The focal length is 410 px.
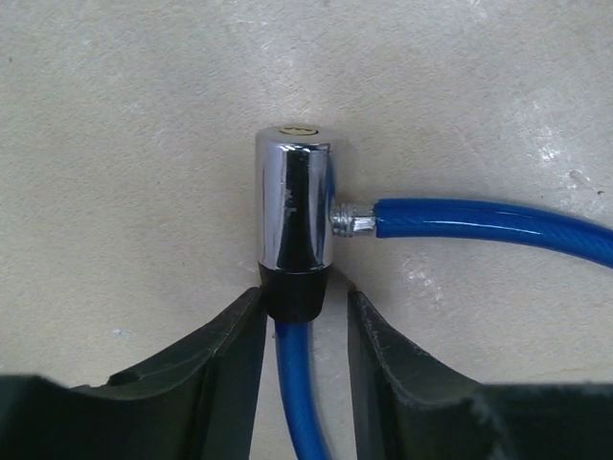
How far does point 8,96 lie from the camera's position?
14.1 cm

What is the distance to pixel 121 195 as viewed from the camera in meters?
0.147

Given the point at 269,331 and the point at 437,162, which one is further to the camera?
the point at 269,331

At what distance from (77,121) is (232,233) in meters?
0.063

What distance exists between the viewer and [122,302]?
0.160 meters

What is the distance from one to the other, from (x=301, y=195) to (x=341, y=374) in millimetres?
79

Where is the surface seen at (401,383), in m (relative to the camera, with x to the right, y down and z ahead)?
(0.016, 0.026, 0.069)

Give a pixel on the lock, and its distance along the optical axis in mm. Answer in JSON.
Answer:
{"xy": [295, 201], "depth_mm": 119}

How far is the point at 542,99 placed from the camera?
0.404ft

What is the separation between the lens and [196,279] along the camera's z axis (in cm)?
15.3

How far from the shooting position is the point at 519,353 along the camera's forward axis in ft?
0.489

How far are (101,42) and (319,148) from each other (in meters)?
0.079

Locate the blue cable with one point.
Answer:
(529, 224)

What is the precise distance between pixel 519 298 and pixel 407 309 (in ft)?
0.131

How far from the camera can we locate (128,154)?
0.142m

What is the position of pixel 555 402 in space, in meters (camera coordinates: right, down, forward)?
(0.020, 0.014, 0.031)

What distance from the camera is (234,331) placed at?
0.337 feet

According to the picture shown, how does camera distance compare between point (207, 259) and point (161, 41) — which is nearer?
point (161, 41)
